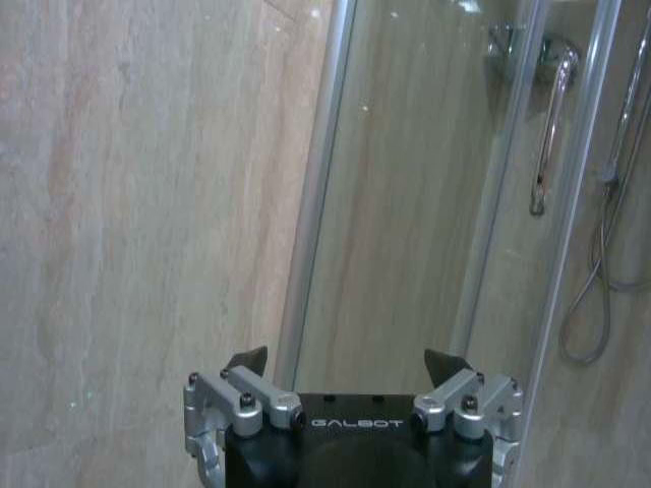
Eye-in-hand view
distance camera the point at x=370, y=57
638 mm
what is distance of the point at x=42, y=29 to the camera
428 mm
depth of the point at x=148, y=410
601 mm
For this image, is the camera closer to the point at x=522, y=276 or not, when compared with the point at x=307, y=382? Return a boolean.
True
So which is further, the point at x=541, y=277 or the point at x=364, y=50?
The point at x=364, y=50
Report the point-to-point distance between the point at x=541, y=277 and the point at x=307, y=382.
472 mm
